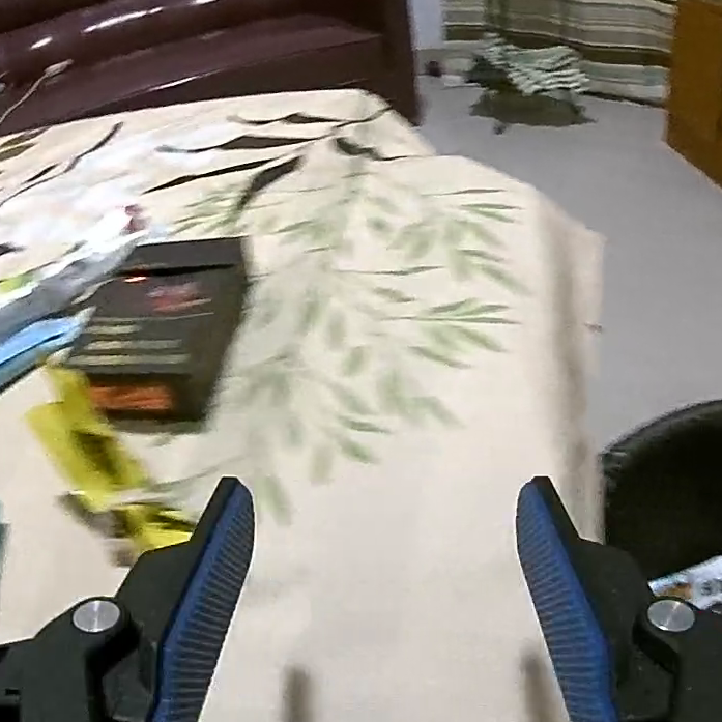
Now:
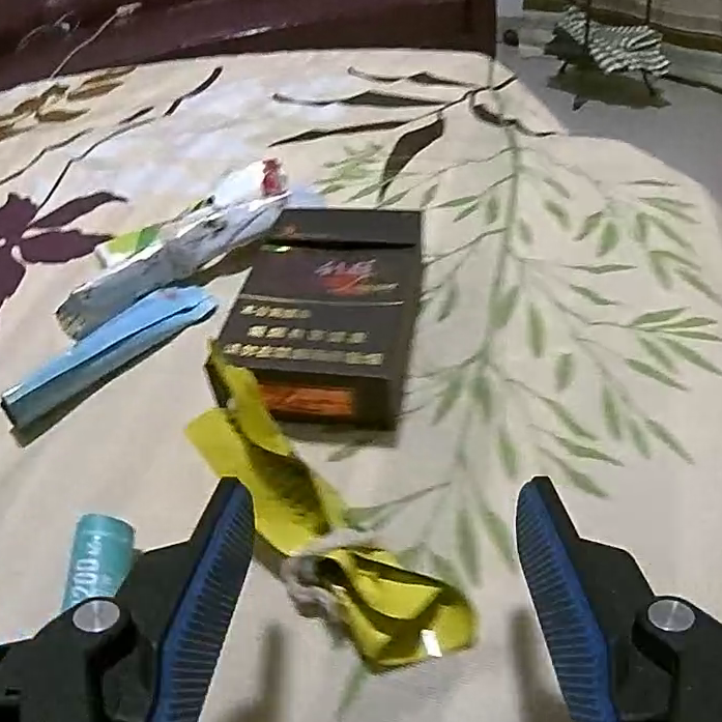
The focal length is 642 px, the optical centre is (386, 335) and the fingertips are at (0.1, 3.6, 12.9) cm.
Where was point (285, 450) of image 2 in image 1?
[104, 433]
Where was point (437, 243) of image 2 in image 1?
[265, 264]
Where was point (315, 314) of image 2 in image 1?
[143, 328]
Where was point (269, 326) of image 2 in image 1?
[107, 341]
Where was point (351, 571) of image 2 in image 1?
[140, 522]
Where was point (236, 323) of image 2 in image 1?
[82, 340]
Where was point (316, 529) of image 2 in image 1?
[121, 493]
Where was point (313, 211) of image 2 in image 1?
[157, 245]
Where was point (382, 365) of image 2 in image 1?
[187, 363]
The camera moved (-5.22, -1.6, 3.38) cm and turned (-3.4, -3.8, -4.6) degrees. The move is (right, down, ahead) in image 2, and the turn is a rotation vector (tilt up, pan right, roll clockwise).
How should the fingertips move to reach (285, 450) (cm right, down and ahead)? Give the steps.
Same point in image 1: (104, 433)
Lens distortion: too large to triangulate
Depth by eye ≈ 14.8 cm
Right of the camera = (x − centre x) × depth ÷ focal length = (285 − 386) × 14.8 ÷ 642 = -2.3 cm
Down from the camera = (y − centre y) × depth ÷ focal length = (450 − 335) × 14.8 ÷ 642 = 2.7 cm
Offset = (right, down, depth) − fingertips = (-2.3, 2.7, 14.8) − (0.1, 3.6, 12.9) = (-2.4, -0.9, 1.9) cm
Is that point where the fingertips would close? no
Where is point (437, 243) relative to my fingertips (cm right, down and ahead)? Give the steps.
Same point in image 1: (265, 264)
Lens distortion: small
Without the rotation = (265, 264) rotated by (3.4, 3.8, 4.6) degrees = (315, 218)
Parallax in x = 315 − 437 = -122 px
Pixels from centre = 315 − 386 = -71 px
Depth = (focal length × move right − pixels from centre × move ahead) ÷ parallax = (642 × (-5.22) − (-71) × 3.38) ÷ (-122) = (-3351.24 − (-239.98)) ÷ (-122) = -3111.26 ÷ (-122) = 25.5 cm
Right of the camera = (x − centre x) × depth ÷ focal length = (437 − 386) × 25.5 ÷ 642 = 2.0 cm
Down from the camera = (y − centre y) × depth ÷ focal length = (243 − 335) × 25.5 ÷ 642 = -3.7 cm
Offset = (right, down, depth) − fingertips = (2.0, -3.7, 25.5) − (0.1, 3.6, 12.9) = (1.9, -7.3, 12.6) cm
Is that point where the fingertips would close? no
